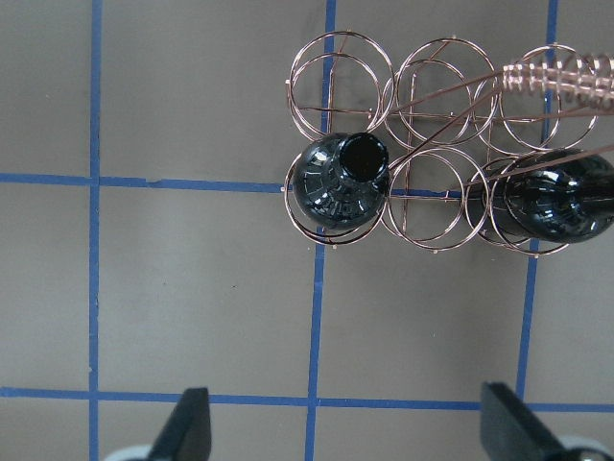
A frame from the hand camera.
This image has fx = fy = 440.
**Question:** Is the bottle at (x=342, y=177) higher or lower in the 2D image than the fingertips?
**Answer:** higher

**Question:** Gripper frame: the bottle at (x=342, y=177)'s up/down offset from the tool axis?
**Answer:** 80 millimeters up

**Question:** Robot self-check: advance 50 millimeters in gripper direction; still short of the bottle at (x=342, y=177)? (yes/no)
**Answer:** yes

